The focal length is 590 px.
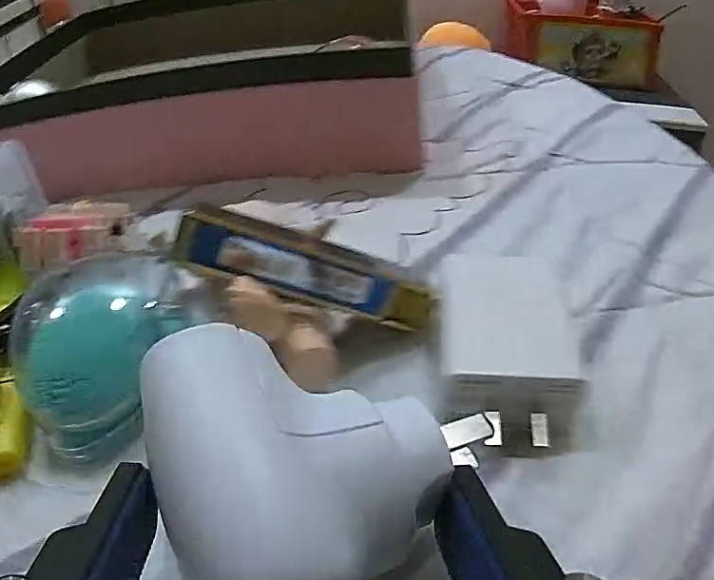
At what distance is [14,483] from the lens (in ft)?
0.470

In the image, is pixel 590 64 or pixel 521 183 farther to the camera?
pixel 590 64

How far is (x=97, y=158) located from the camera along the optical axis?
0.262m

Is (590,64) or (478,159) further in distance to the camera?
(590,64)

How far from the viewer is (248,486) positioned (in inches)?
3.31

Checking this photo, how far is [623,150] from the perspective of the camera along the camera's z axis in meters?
0.263

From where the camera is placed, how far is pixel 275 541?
7.9 centimetres

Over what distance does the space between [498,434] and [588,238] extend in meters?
0.103

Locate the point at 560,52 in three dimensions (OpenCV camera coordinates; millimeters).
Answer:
(427, -489, 1090)

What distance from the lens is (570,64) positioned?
1103 mm

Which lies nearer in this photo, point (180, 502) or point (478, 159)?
point (180, 502)

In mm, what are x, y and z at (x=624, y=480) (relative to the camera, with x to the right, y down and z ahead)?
(69, 46, 132)

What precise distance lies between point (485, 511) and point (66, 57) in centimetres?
46.1

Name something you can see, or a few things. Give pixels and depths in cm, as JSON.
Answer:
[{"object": "white charger", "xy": [514, 325], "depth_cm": 15.3}, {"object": "blue-yellow carton", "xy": [304, 267], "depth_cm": 16.2}]

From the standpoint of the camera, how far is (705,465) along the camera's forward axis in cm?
13.1

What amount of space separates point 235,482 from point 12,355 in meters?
0.114

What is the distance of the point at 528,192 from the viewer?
0.238m

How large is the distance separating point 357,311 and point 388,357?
0.017 m
